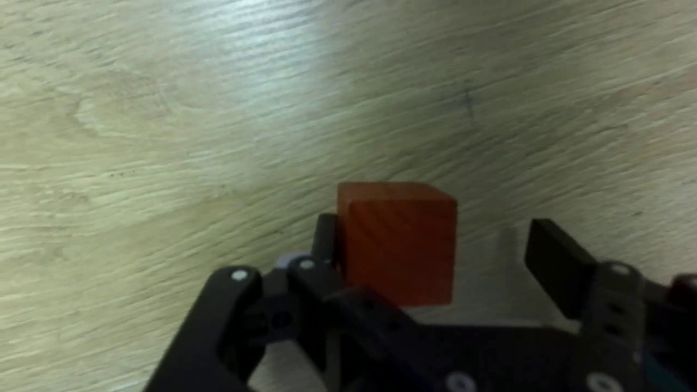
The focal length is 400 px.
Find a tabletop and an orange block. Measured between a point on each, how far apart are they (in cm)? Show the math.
Tabletop: at (163, 136), depth ~ 15.9 cm
Orange block: at (400, 253), depth ~ 13.6 cm
Gap across the image ~ 10.1 cm
Depth gap = 15.9 - 13.6 = 2.3 cm
Distance = sqrt(gap across the image**2 + depth gap**2) = sqrt(10.1**2 + 2.3**2) = 10.4 cm
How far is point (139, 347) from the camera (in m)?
0.171
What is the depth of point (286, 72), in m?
0.160
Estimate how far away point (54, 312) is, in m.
0.165
